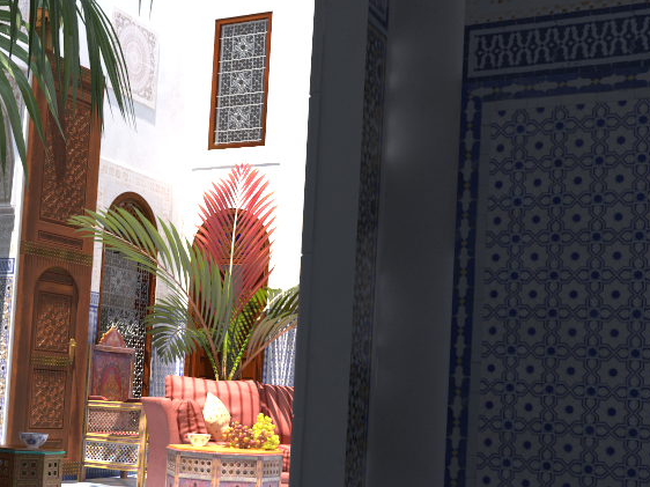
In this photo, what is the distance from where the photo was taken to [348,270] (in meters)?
1.40

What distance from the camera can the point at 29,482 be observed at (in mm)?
3850

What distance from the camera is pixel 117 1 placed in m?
6.74

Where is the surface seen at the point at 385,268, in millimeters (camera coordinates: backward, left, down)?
(-1701, -100, 44)

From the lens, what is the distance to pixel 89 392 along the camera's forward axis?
20.2 ft

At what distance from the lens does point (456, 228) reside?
1.65 m

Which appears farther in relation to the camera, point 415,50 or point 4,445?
point 4,445

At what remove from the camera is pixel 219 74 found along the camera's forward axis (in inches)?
296

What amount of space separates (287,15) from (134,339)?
252 cm

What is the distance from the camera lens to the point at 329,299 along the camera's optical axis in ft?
4.62

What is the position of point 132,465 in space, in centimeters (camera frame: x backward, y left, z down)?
(-592, 115, 133)

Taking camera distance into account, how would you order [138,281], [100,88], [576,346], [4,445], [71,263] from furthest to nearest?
[138,281], [71,263], [4,445], [100,88], [576,346]

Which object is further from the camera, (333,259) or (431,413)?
(431,413)

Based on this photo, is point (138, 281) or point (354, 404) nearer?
point (354, 404)

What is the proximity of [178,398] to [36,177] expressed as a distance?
1.53 meters

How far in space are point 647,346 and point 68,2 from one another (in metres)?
1.78

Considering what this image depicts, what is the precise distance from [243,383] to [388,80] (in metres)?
4.15

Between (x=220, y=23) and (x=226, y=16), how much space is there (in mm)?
66

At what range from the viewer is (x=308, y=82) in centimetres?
716

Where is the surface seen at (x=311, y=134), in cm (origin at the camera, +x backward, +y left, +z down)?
(-145, 2, -15)

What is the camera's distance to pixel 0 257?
5.76m

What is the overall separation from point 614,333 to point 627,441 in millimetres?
158

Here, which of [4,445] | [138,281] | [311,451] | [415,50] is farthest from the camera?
[138,281]
